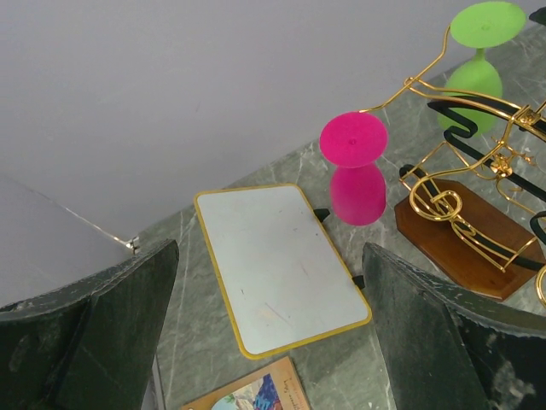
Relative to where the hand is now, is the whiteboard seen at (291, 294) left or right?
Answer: right
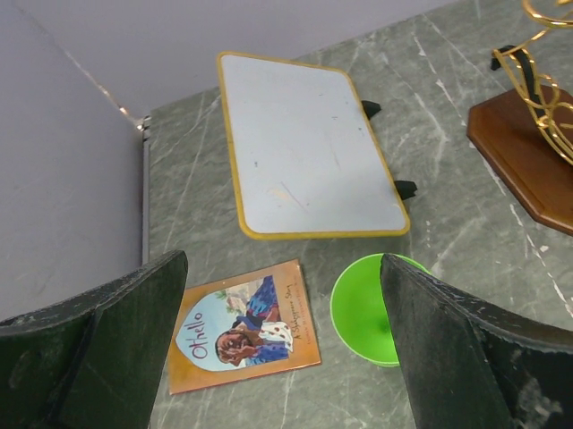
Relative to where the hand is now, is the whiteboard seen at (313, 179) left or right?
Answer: right
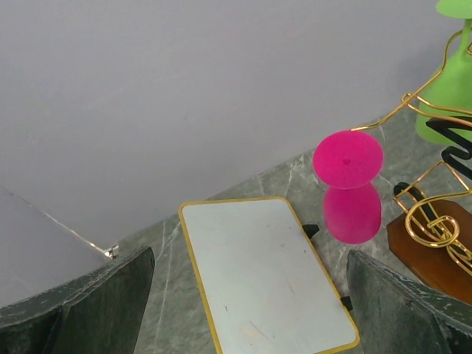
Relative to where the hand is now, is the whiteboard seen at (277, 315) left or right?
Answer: right
